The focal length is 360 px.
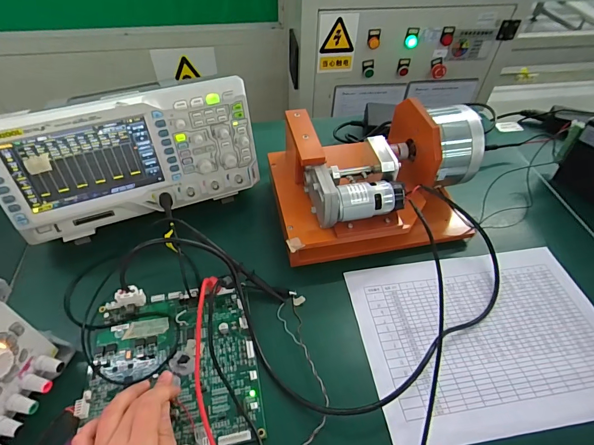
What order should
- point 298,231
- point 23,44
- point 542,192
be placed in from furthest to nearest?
point 23,44 > point 542,192 > point 298,231

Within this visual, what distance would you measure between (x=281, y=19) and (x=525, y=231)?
0.987 m

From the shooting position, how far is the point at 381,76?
1.018 m

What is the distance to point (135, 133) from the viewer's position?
0.436m

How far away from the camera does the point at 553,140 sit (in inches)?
22.99

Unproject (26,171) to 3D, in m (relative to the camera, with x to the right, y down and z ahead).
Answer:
(-0.309, -0.059, 0.409)

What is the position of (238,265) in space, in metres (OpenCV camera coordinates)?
(-0.072, 0.053, 0.441)

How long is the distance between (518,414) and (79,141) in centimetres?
56.4

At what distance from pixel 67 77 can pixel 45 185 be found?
1.050 metres

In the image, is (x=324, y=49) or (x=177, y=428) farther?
(x=324, y=49)

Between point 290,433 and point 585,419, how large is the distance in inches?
11.95

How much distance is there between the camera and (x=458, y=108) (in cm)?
50.4

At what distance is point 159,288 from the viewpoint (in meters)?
0.447

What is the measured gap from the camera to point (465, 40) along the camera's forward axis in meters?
0.965

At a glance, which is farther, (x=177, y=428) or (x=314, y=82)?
(x=314, y=82)

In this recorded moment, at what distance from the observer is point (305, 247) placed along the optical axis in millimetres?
448

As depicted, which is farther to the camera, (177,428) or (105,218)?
(105,218)

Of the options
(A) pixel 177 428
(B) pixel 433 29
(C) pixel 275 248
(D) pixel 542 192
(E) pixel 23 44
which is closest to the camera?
(A) pixel 177 428

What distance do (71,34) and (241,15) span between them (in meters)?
1.063

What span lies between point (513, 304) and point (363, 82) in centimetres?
77.7

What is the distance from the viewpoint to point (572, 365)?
385 mm

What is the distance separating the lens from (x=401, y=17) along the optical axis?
0.894m

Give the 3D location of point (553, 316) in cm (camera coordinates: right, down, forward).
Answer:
(30.6, 11.2, 42.9)
